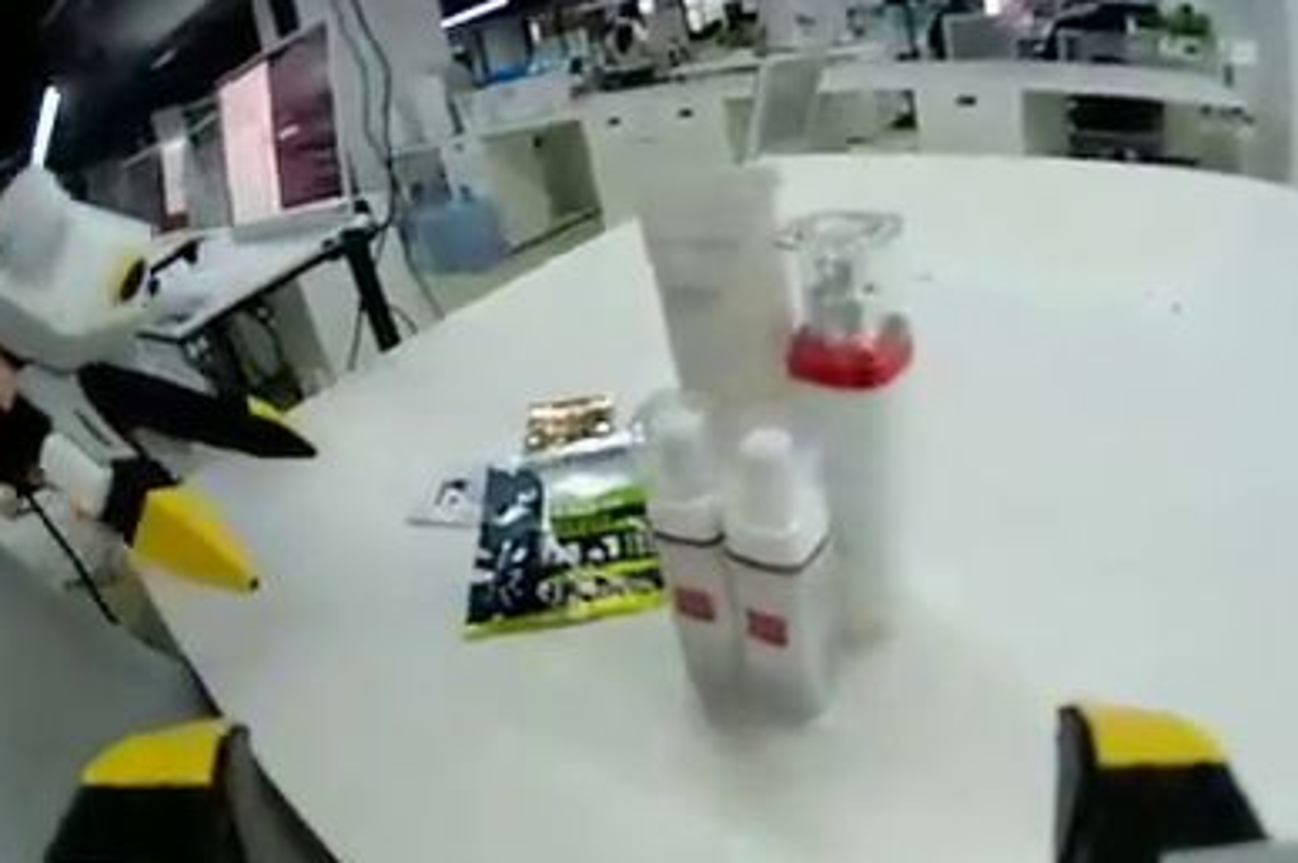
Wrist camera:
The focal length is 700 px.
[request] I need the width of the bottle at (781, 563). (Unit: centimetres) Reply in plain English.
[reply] Edge to edge, the bottle at (781, 563) spans 3.2 centimetres.
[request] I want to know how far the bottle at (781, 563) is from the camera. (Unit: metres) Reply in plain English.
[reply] Relative to the camera, the bottle at (781, 563) sits at a depth of 0.204 metres.
